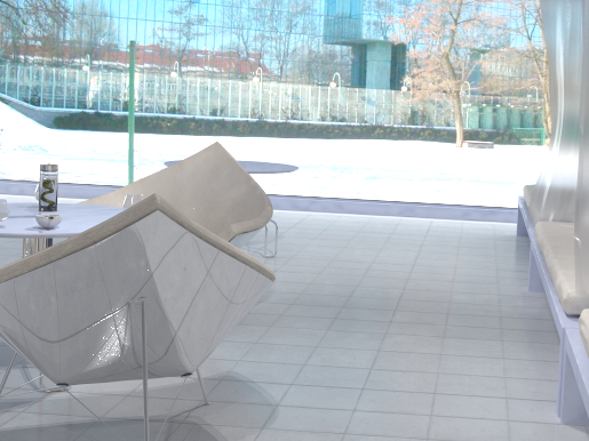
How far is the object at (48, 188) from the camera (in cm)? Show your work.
Endpoints: (47, 163), (47, 213)
Actual size ≈ 17.6 cm
Size in pixels = 213 - 163 = 50 px
Focal length ≈ 1010 px
Distance from the camera = focal length × actual size / size in pixels = 1010 × 17.6 / 50 = 355.5 cm
